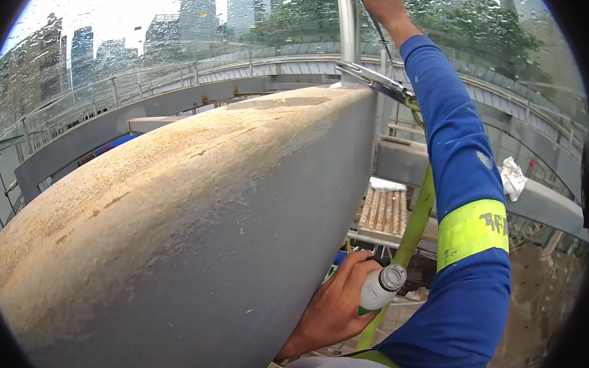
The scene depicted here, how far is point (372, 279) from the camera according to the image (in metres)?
0.204

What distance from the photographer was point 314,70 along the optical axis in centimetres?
262.8

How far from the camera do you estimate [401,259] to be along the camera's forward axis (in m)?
0.434

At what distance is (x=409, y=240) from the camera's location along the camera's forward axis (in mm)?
420

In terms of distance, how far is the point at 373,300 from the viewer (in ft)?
0.628

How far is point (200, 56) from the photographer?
1656mm

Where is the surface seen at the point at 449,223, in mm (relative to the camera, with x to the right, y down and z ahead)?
(154, 40, 156)

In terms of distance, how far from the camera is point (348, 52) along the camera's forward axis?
0.361 meters

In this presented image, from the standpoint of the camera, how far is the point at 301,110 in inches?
4.65

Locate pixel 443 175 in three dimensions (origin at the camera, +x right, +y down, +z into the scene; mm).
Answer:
(158, -8, 175)

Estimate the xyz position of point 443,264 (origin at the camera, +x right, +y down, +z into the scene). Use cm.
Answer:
(14.8, 8.0, 15.1)

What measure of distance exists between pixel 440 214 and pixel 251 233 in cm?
19.4

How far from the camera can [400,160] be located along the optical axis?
488 millimetres
